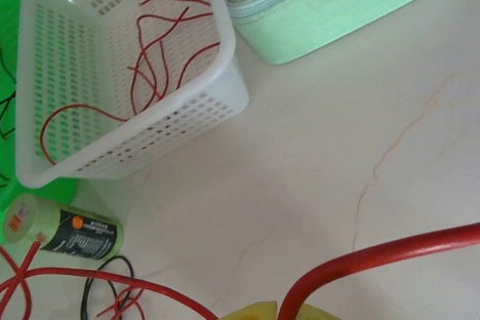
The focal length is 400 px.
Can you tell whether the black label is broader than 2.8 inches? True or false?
False.
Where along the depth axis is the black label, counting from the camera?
About 16.0 inches.
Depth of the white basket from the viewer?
About 21.4 inches.
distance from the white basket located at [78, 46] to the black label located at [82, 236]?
About 11.3 inches.
